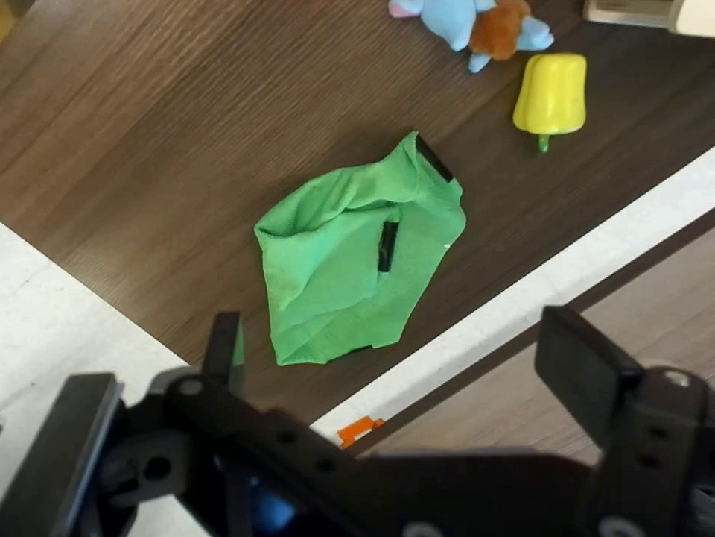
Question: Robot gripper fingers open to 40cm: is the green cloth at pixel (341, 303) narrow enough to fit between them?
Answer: yes

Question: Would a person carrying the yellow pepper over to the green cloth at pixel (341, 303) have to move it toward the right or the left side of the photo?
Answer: left

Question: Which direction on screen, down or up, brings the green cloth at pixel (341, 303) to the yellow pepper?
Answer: up

